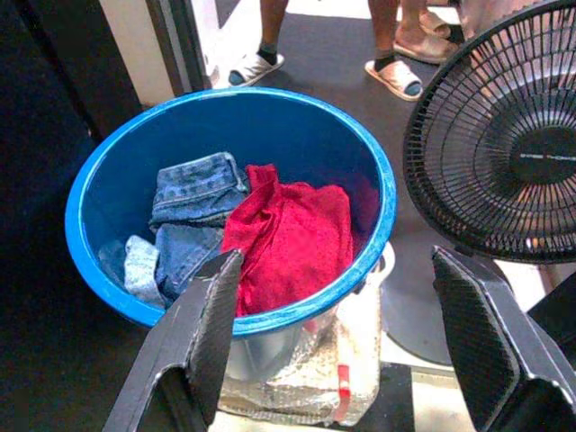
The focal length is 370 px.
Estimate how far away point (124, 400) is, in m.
0.063
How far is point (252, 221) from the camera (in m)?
0.480
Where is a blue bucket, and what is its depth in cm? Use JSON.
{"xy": [317, 146], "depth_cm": 47.4}
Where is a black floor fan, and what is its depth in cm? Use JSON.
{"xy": [490, 139], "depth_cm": 46.6}
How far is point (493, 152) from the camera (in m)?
0.474
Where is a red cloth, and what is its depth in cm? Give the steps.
Pixel: (291, 229)
Endpoints: (224, 242), (350, 232)
Apparent size = √((350 - 224)² + (242 - 232)²) = 126 px
Physical size ≈ 15.4 cm
Depth = focal length × physical size / apparent size = 370 × 15.4 / 126 = 45.2 cm
